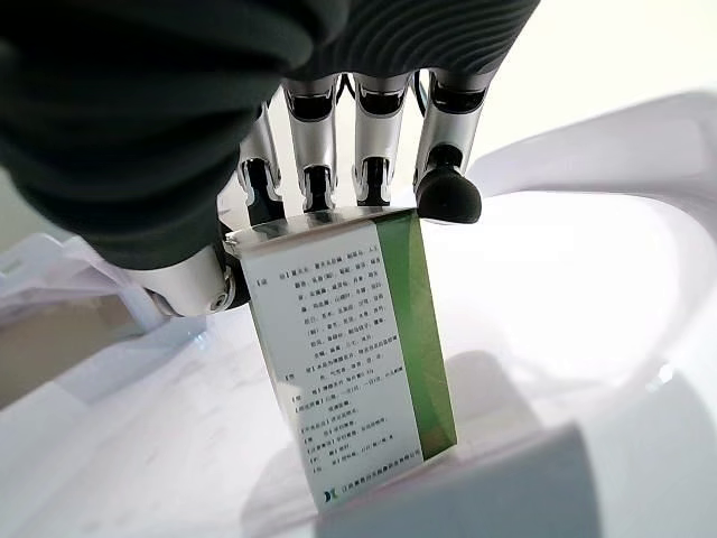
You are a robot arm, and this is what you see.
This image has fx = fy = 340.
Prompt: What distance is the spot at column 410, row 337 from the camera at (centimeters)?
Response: roughly 8.1 centimeters

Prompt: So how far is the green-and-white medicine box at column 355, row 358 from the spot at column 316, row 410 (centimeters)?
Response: roughly 1.4 centimeters

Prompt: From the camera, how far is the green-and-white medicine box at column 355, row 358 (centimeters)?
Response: roughly 7.8 centimeters

